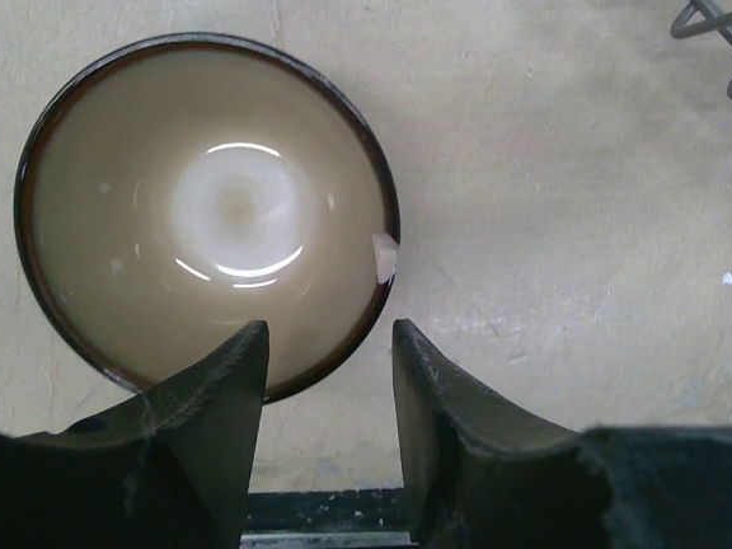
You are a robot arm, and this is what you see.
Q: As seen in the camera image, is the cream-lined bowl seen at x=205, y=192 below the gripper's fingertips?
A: no
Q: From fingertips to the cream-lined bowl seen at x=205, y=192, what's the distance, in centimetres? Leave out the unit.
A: 8.7
